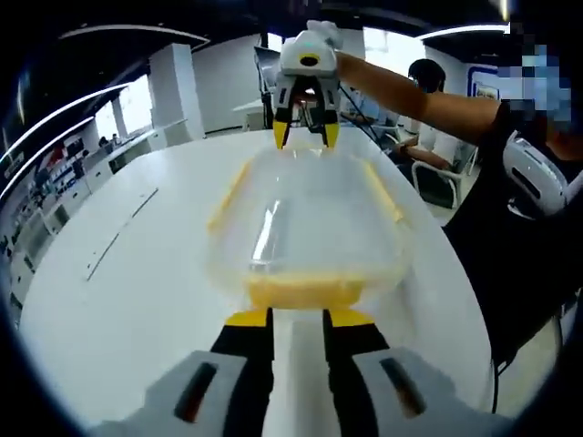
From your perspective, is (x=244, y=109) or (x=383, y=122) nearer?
(x=383, y=122)

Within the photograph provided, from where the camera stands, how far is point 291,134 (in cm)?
62.2

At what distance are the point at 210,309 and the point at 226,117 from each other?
16.500ft

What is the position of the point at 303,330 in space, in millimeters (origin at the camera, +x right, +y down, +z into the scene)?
(6, 97, 144)

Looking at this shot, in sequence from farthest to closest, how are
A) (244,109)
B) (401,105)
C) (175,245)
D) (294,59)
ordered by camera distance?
(244,109) → (401,105) → (175,245) → (294,59)

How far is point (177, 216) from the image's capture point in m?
0.29

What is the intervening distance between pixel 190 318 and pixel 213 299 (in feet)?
0.11

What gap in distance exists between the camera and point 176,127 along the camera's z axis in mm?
3117

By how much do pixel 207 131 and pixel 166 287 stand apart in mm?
5244

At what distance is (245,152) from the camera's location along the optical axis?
504 mm

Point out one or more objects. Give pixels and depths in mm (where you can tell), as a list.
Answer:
- white table (136,273): 192 mm
- clear storage box (306,228)

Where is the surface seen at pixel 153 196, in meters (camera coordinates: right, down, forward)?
(-0.341, -0.051, 0.364)

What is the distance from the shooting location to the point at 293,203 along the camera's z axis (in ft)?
0.91

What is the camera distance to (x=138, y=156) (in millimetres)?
2075

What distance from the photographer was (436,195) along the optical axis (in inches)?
33.08

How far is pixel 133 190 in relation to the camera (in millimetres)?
415

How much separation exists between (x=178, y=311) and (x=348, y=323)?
17.2 centimetres
